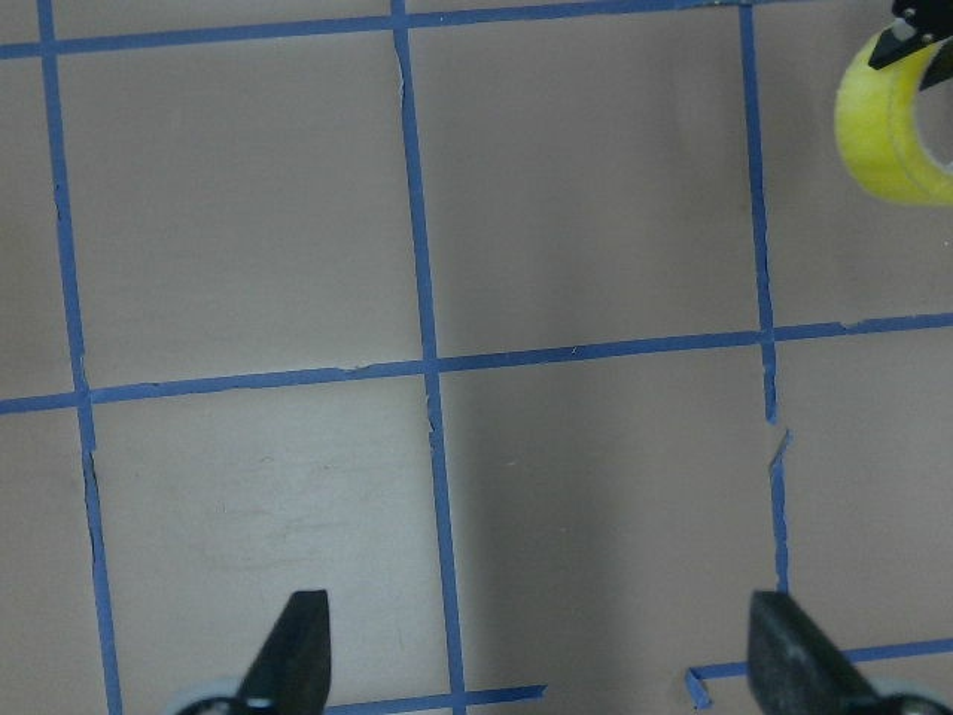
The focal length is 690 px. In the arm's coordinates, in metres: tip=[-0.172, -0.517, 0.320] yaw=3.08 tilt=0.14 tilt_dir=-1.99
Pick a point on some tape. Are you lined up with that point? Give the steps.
Tape: at (885, 155)
Going straight down, the gripper lands at: (480, 449)
Error right in the picture ≈ 0.219 m
Error up in the picture ≈ 0.168 m
Picture right, in the arm's axes = (cos(yaw), sin(yaw)) = (cos(3.08), sin(3.08)) = (-0.998, 0.062)
Picture up, in the arm's axes = (-sin(yaw), cos(yaw)) = (-0.062, -0.998)
Move = error right × picture right + error up × picture up = 0.219 × (-0.998, 0.062) + 0.168 × (-0.062, -0.998) = (-0.229, -0.154) m
New position = tip + move = (-0.172, -0.517) + (-0.229, -0.154) = (-0.401, -0.671) m
Distance to move = √((-0.229)² + (-0.154)²) = 0.276 m
Lined up (within 0.02 m)? 0.276 ≥ 0.02, so no
